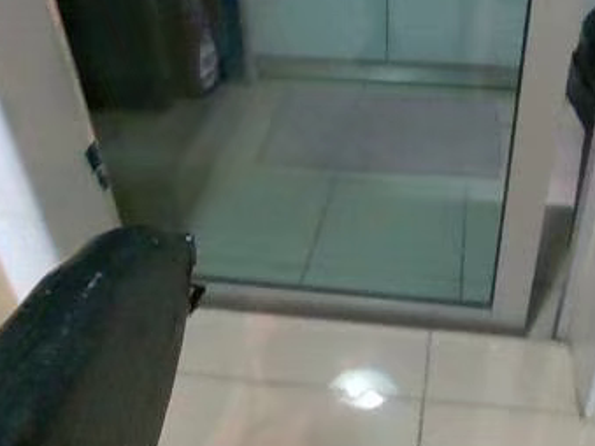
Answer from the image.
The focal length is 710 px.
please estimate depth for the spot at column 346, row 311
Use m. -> 1.010 m
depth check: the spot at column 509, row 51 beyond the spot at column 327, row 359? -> No
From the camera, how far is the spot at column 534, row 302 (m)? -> 0.931 m
